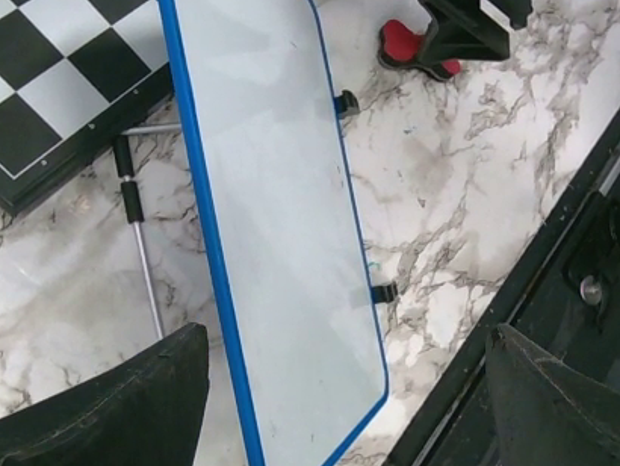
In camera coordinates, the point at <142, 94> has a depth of 389 mm.
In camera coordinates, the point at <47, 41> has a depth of 370 mm.
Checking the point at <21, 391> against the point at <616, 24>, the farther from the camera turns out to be the point at <616, 24>.
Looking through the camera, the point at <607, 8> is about 638 mm away.
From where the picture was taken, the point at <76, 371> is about 368 mm away.
